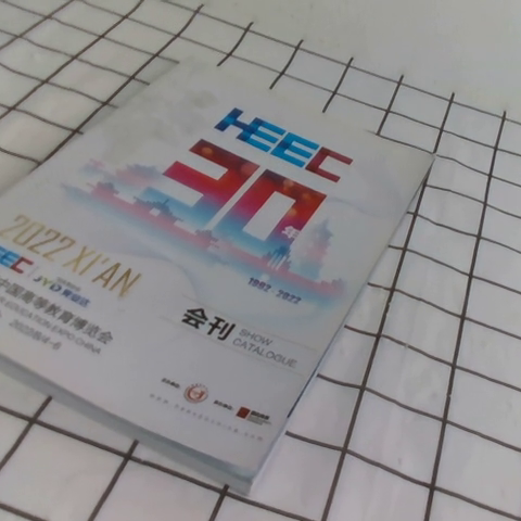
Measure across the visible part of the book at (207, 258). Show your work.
Actual span ≈ 21.4 cm
Opposite edges: (36, 170), (340, 327)
Span in pixels = √((340 - 36)² + (327 - 170)²) = 342 px
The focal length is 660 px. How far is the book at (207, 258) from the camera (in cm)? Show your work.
Depth = focal length × actual span / span in pixels = 660 × 21.4 / 342 = 41.3 cm
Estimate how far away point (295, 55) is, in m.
0.584
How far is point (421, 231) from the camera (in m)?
0.463
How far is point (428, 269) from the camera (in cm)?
43.9
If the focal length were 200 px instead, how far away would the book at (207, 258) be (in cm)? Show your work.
Depth = focal length × actual span / span in pixels = 200 × 21.4 / 342 = 12.5 cm
